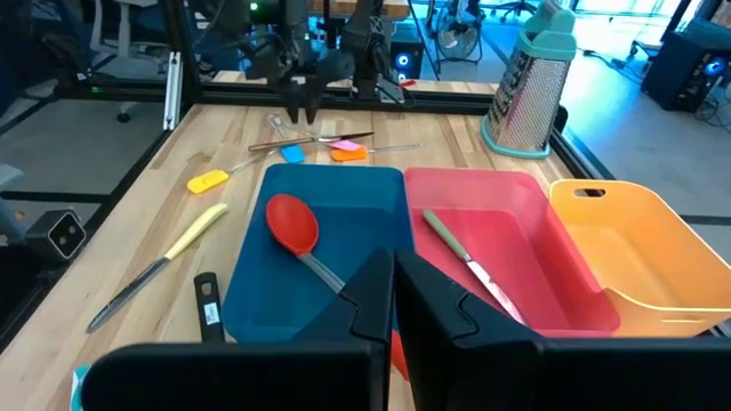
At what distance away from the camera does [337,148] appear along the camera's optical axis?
25.91 inches

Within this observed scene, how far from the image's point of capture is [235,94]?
0.772m

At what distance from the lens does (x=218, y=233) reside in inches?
19.22

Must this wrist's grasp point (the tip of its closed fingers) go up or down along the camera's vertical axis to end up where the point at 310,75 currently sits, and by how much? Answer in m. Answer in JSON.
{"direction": "up", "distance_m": 0.212}

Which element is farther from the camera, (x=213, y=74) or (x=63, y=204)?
(x=63, y=204)

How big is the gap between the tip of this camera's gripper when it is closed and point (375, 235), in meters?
0.393

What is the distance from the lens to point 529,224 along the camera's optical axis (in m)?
0.507

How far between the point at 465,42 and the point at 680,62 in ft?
5.202

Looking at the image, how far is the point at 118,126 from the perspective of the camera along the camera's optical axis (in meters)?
2.267

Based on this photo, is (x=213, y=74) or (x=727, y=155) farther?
(x=727, y=155)

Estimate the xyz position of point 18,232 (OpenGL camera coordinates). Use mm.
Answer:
(-395, -35, -421)

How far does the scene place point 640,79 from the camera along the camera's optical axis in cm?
320.9

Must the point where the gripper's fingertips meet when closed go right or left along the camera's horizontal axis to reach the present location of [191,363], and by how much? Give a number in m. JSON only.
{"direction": "left", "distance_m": 0.027}

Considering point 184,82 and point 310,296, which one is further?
point 184,82

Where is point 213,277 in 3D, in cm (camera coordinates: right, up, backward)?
(-17.0, -8.6, -41.8)

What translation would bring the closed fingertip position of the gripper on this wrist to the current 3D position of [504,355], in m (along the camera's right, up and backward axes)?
(0.004, 0.002, 0.070)

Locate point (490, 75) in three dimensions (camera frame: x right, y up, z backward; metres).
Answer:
(1.058, 1.049, -3.075)

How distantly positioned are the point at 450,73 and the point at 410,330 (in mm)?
3263

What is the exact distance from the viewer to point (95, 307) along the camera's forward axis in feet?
1.287

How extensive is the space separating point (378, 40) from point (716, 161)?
2694mm

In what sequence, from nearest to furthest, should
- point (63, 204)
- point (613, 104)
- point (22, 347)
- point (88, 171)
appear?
point (22, 347)
point (63, 204)
point (88, 171)
point (613, 104)

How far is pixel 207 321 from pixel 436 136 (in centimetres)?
51.4

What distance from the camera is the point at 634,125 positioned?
2612 mm

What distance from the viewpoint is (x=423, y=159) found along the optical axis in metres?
0.651

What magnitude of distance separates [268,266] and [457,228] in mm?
259

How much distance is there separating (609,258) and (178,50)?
2.582 ft

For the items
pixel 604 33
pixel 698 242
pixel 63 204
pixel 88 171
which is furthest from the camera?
pixel 604 33
